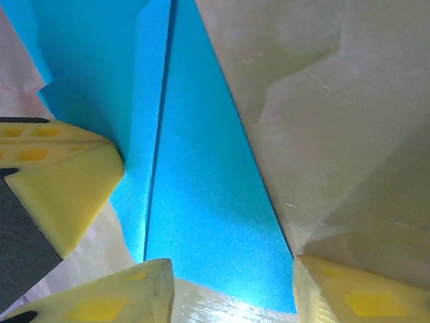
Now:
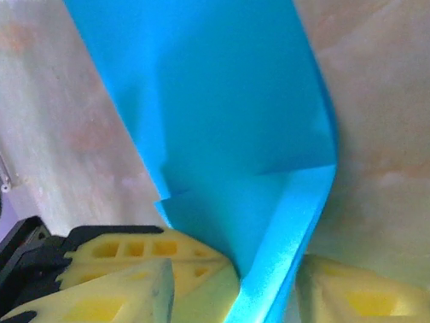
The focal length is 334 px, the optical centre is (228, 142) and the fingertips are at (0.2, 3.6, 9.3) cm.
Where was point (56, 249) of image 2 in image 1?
out of view
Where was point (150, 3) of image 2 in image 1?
out of view
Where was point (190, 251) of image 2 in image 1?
[71, 135]
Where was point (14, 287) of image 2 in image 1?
out of view
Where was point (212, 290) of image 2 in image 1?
[89, 166]
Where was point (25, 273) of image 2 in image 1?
out of view
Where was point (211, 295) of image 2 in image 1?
[87, 171]
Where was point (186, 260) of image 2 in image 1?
[64, 140]
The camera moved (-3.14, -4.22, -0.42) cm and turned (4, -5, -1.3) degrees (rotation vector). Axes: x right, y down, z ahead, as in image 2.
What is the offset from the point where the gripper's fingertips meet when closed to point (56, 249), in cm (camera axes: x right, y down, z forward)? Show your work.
Match in image 1: out of view, so can't triangulate
Depth by eye ≈ 13.5 cm
Right of the camera = (x - centre x) · depth / focal length = (56 - 228) · 13.5 / 334 = -7.0 cm
Down from the camera = (y - centre y) · depth / focal length = (249 - 142) · 13.5 / 334 = 4.3 cm
Offset = (right, down, depth) - fingertips = (-7.0, 4.3, 13.5) - (0.2, 3.6, 9.3) = (-7.2, 0.7, 4.2) cm
Would the fingertips close on that exact spot? no
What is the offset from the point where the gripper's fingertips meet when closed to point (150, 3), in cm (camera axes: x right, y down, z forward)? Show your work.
Match in image 1: out of view, so can't triangulate
Depth by eye ≈ 11.0 cm
Right of the camera = (x - centre x) · depth / focal length = (150 - 228) · 11.0 / 334 = -2.6 cm
Down from the camera = (y - centre y) · depth / focal length = (3 - 142) · 11.0 / 334 = -4.6 cm
Offset = (right, down, depth) - fingertips = (-2.6, -4.6, 11.0) - (0.2, 3.6, 9.3) = (-2.8, -8.2, 1.7) cm
Would the fingertips close on that exact spot? no
